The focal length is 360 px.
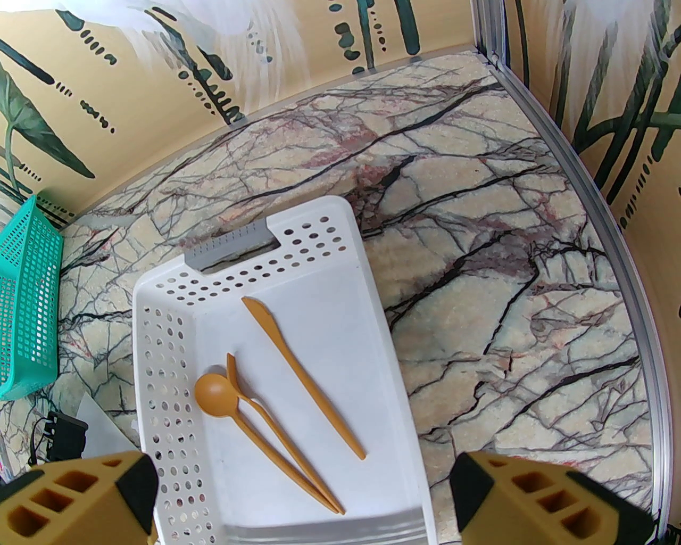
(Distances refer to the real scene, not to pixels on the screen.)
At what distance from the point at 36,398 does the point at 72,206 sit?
0.363 meters

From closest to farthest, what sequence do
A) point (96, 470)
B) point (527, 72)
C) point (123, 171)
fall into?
1. point (96, 470)
2. point (527, 72)
3. point (123, 171)

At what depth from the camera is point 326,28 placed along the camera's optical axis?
1.222 ft

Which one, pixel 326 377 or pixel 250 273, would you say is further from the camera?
pixel 250 273

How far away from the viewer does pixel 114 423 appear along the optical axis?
0.362 metres

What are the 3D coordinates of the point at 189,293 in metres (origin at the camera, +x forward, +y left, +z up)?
(0.331, 0.113, -0.017)

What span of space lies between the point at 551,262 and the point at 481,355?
0.106 metres

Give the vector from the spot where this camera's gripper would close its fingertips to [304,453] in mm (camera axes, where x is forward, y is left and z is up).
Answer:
(188, 5, -103)

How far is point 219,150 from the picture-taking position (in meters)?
0.455

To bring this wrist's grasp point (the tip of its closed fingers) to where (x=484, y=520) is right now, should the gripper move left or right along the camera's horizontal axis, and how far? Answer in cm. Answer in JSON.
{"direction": "right", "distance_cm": 4.4}

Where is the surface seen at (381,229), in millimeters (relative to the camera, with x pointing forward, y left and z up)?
(328, -69, 43)

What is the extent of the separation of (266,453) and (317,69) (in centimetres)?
46.6

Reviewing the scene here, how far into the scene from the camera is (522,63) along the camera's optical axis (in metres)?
0.349

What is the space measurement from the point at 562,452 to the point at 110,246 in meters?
0.602

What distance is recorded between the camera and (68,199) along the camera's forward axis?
54.6 cm

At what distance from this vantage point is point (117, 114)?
1.392 ft

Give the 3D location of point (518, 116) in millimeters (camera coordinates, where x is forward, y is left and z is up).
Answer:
(314, -237, 178)

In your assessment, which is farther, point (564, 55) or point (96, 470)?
point (564, 55)

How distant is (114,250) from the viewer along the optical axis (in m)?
0.469

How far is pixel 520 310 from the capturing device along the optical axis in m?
0.255

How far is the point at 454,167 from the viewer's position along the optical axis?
1.058 ft

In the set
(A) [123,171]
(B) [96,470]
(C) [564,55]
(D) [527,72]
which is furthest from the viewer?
(A) [123,171]

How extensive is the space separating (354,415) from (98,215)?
513mm

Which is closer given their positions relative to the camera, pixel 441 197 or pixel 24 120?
pixel 441 197

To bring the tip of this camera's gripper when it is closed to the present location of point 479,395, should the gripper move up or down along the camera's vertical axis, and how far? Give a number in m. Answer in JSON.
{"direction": "down", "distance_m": 0.045}

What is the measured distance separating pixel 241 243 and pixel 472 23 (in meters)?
0.446

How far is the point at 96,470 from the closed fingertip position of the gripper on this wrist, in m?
0.062
